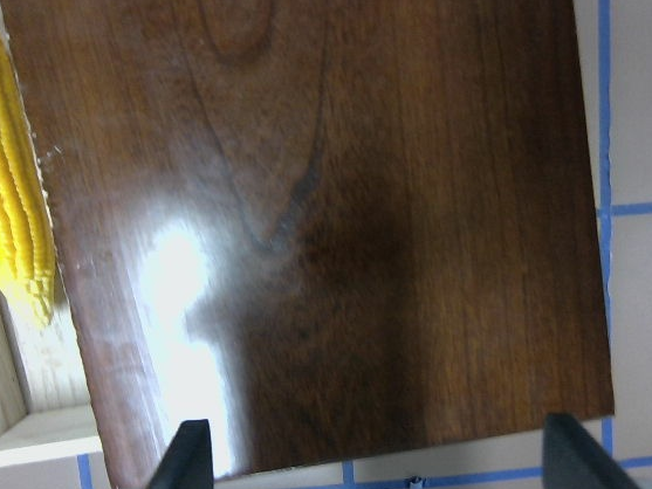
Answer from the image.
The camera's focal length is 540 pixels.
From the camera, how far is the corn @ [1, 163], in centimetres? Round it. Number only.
30
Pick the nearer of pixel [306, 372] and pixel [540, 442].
pixel [306, 372]
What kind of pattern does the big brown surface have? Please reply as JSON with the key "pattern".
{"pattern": "wood grain"}
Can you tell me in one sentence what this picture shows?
A glossy dark brown wooden surface seen from above, with part of a yellow corn-like object in a pale tray at the left and light tiles with blue lines around the edges.
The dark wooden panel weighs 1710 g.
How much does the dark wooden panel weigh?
1710 g
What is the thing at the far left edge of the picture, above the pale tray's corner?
It looks like a yellow ear of corn, probably a toy one.
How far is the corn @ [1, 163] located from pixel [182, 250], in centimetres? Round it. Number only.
13
